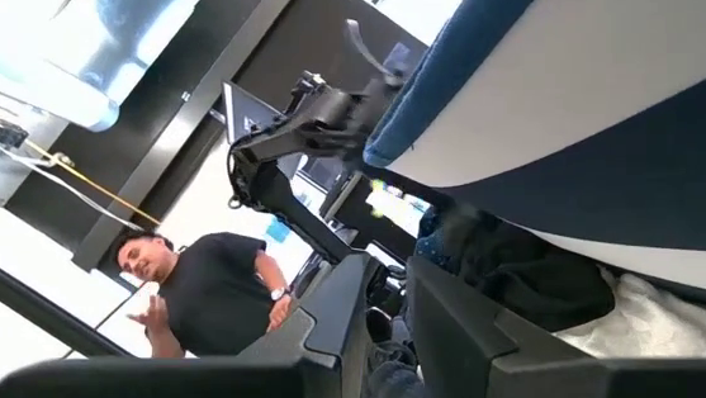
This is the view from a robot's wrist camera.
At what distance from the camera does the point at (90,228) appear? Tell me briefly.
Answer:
The point at (90,228) sits 131.1 in from the camera.
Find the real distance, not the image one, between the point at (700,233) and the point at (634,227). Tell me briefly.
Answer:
distance from the point at (700,233) to the point at (634,227) is roughly 0.7 in
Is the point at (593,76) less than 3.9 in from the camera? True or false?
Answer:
true
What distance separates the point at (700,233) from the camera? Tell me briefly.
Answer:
The depth of the point at (700,233) is 4.7 in.
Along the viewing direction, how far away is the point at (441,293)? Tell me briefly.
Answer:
Looking through the camera, the point at (441,293) is about 3.2 in away.
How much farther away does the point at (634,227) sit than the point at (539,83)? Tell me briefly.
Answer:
The range offset of the point at (634,227) beyond the point at (539,83) is 2.1 in.
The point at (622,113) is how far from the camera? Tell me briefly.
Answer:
The point at (622,113) is at a depth of 3.2 in.
